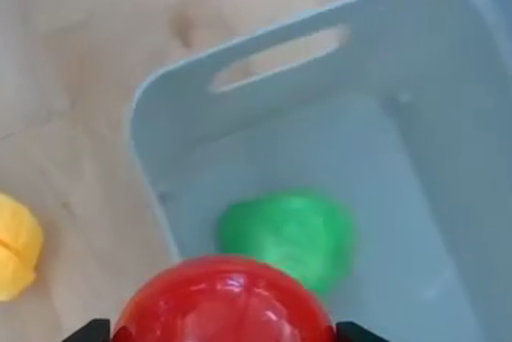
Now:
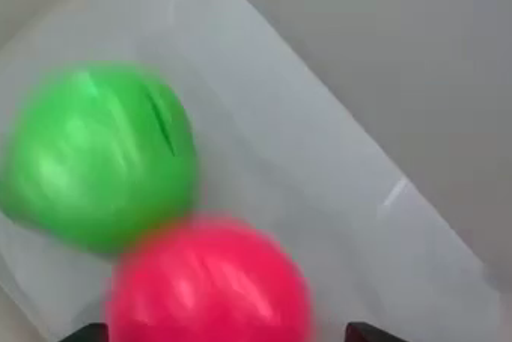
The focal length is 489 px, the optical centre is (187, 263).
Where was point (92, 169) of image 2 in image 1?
[299, 251]
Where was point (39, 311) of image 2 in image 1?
hidden
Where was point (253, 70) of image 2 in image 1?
[388, 205]
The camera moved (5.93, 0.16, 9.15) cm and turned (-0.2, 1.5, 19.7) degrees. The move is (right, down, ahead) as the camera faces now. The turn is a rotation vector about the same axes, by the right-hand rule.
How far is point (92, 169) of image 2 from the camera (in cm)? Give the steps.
In image 1: (299, 251)
Lens distortion: small
Without the rotation = (299, 251) rotated by (0.2, -1.5, -19.7) degrees = (275, 215)
Disparity in x = 275 - 92 = 183 px
Pixels from centre = 275 - 187 = 88 px
Depth = (focal length * move right - pixels from centre * move ahead) / disparity = (489 * 5.93 - 88 * 9.15) / 183 = (2899.77 - 805.2) / 183 = 2094.57 / 183 = 11.4 cm
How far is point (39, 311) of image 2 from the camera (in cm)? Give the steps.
In image 1: hidden, so can't triangulate
Depth: about 15.9 cm
